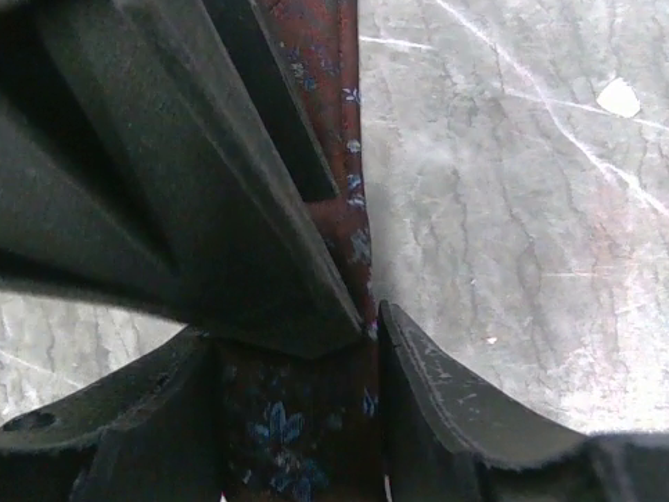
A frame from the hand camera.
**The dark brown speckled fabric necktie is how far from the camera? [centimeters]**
approximately 12.8 centimeters

